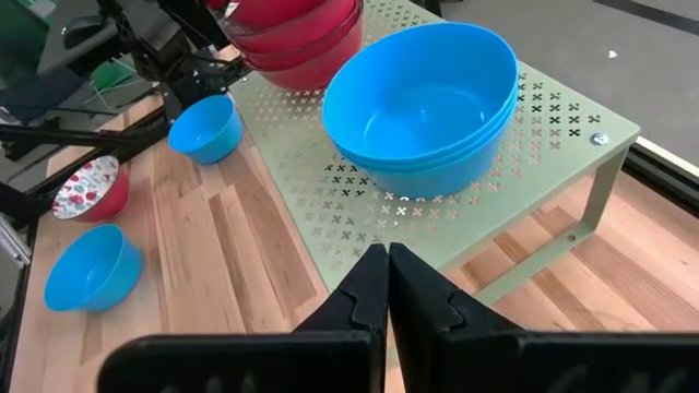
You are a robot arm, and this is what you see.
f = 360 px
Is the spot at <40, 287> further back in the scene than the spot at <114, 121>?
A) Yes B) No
B

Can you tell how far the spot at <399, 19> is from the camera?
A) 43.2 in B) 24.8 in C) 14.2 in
C

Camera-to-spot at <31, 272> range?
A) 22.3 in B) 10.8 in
A

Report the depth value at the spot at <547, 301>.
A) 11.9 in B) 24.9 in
A

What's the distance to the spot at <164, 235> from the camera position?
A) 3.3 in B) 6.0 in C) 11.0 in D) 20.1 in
D

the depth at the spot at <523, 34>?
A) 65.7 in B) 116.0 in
A

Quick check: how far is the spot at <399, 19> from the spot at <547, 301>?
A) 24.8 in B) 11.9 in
B

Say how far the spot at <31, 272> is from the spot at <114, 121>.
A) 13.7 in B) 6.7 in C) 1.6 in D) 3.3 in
A

